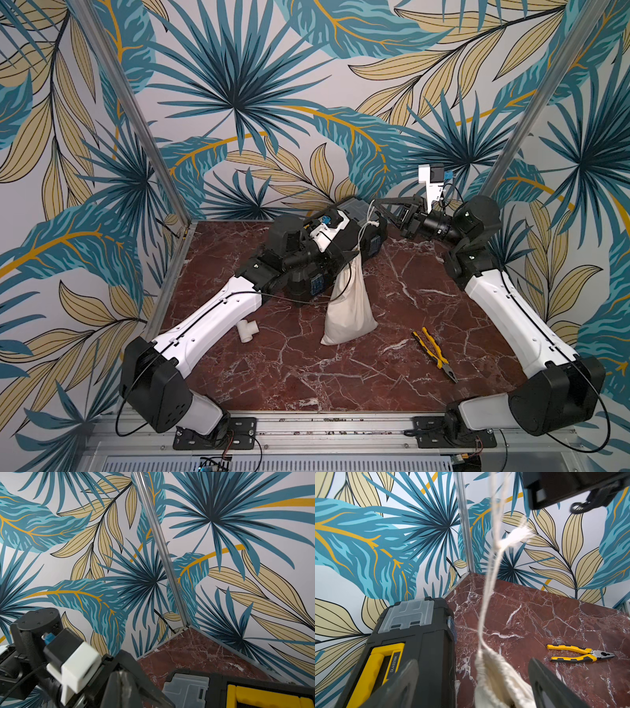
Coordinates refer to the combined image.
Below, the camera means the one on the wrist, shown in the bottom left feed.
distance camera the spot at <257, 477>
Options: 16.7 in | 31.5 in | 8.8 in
16.7 in
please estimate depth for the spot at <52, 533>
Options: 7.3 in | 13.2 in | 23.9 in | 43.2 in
23.9 in
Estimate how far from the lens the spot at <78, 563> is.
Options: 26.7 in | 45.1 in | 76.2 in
26.7 in
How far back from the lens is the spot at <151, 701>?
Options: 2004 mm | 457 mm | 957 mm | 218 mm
218 mm
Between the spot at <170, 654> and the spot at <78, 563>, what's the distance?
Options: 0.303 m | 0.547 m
0.547 m
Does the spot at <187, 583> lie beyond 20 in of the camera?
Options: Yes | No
Yes
